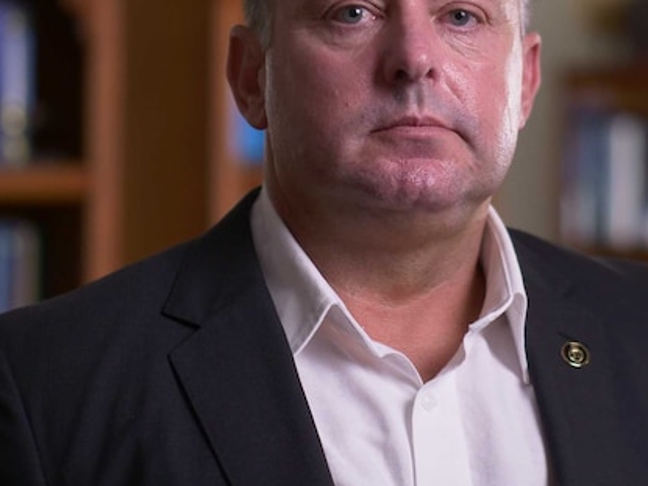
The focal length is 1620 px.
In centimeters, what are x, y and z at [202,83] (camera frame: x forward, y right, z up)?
(368, -28, 36)

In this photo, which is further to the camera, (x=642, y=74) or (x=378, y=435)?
(x=642, y=74)

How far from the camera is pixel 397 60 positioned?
133 cm

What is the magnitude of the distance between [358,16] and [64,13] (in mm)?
2264

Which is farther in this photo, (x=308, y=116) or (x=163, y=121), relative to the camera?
(x=163, y=121)

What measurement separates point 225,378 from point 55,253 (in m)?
2.27

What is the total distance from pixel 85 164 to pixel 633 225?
5.77 ft

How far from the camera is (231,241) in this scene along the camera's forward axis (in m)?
1.45

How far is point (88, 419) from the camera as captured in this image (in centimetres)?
130

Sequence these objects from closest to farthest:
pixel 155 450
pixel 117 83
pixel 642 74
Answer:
1. pixel 155 450
2. pixel 117 83
3. pixel 642 74

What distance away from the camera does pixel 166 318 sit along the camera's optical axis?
137 centimetres

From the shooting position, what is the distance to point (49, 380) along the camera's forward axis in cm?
130

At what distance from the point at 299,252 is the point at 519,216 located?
12.1 ft

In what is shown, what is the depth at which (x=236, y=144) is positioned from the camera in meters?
3.83

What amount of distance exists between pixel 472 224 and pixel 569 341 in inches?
5.5

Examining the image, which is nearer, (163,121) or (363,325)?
(363,325)

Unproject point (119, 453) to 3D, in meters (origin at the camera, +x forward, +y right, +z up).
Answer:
(1.29, -0.16, -0.17)

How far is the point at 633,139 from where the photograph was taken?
14.9ft

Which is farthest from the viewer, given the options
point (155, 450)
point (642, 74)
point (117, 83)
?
point (642, 74)

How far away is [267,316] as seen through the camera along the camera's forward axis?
137 cm

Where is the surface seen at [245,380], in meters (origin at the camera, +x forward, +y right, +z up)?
(1.34, -0.06, -0.11)

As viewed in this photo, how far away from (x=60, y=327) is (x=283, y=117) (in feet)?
0.84

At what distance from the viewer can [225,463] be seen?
1.29 meters
